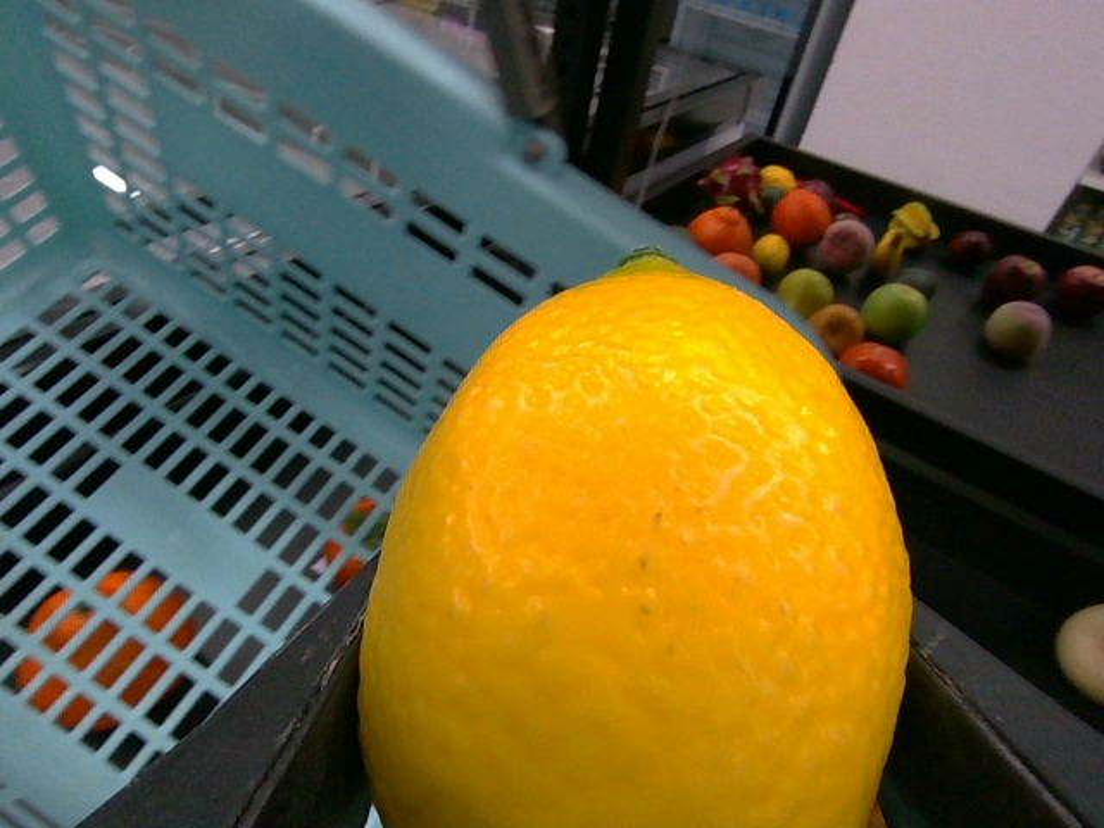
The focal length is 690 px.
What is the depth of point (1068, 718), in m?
0.07
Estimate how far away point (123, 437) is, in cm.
32.6
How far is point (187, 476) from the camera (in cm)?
33.4
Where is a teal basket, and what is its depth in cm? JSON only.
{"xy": [278, 216], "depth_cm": 29.0}
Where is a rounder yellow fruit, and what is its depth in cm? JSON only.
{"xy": [639, 616], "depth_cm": 5.9}
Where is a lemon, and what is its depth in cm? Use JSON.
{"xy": [771, 249], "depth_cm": 101.6}
